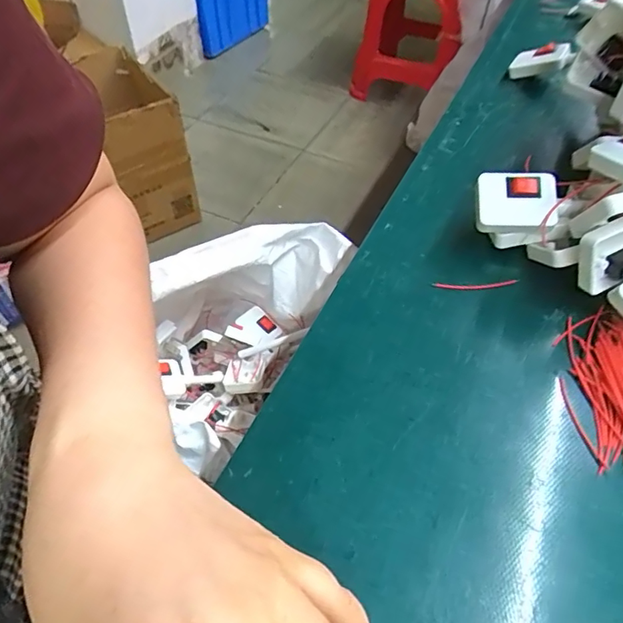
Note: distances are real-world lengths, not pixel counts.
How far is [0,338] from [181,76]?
5.981 feet

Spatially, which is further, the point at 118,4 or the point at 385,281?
the point at 118,4

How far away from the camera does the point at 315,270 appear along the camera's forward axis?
0.516 metres

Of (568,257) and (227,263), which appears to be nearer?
(568,257)

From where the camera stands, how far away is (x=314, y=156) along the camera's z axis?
5.201 ft

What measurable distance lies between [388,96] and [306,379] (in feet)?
5.794

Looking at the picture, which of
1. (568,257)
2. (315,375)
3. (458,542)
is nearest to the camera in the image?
(458,542)

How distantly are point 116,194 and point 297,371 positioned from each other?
15.5 centimetres

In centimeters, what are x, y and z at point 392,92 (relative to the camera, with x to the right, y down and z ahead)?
(28.7, -77.7, 178.9)

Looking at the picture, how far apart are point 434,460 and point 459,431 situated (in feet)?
0.072

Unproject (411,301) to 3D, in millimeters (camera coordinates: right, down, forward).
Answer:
(62, -6, 314)

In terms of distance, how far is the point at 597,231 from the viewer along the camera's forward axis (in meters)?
0.286

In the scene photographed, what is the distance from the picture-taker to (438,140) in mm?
430

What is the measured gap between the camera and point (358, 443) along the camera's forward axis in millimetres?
253

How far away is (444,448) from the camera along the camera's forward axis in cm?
25.3

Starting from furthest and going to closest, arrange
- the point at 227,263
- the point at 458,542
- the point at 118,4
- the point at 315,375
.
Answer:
the point at 118,4, the point at 227,263, the point at 315,375, the point at 458,542

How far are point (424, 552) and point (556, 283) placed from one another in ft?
0.622

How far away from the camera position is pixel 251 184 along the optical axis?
4.777 feet

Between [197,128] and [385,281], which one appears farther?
[197,128]

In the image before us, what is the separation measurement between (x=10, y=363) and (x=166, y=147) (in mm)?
1124

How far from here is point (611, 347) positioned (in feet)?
0.936

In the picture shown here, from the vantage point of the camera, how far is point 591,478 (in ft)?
0.807

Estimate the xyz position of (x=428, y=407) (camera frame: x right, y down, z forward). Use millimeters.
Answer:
(62, 51, 266)
